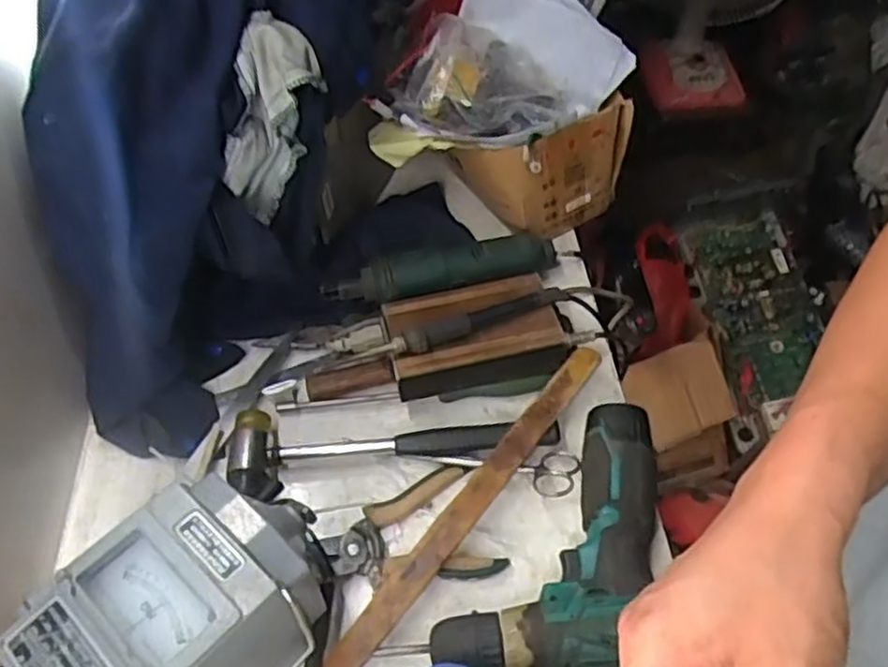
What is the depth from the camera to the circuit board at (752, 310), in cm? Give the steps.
Opposite edges: (733, 222), (792, 396)
Real span parallel to the image plane ≈ 29.8 cm
Span in pixels = √((792 − 733)² + (396 − 222)²) = 184 px
Focal length ≈ 730 px
Depth = focal length × real span / span in pixels = 730 × 29.8 / 184 = 118.2 cm
